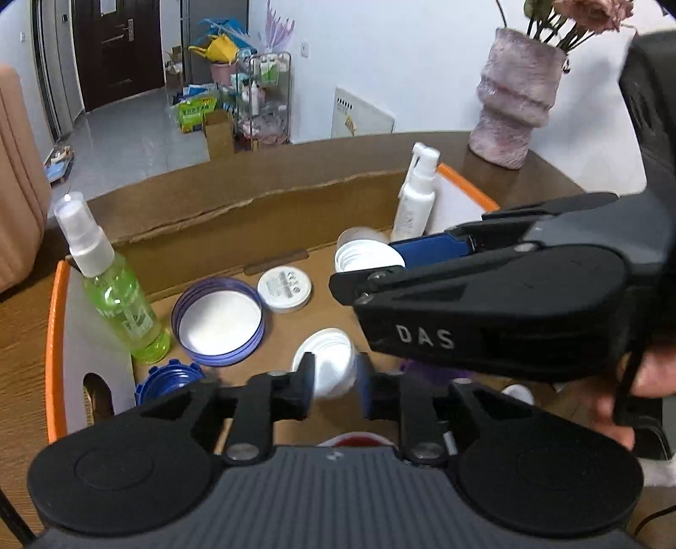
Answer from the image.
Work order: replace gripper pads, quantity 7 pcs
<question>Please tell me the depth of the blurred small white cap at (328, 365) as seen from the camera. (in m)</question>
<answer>Approx. 0.152 m.</answer>
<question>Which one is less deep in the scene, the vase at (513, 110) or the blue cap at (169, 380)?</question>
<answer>The blue cap.</answer>
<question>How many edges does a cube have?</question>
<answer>A cube has 12 edges.</answer>
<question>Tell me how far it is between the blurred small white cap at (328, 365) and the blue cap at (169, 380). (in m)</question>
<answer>Approx. 0.100 m.</answer>
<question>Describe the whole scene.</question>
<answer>Black grippers reach over an open cardboard box on a brown wooden table. The box holds assorted lids and caps along with spray bottles. Behind the table are a vase of flowers, a cluttered rack and a dark door.</answer>
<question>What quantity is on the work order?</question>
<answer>7 pcs</answer>
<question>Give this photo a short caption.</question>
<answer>Grippers over a box of lids</answer>
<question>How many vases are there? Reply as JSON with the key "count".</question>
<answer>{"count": 1}</answer>
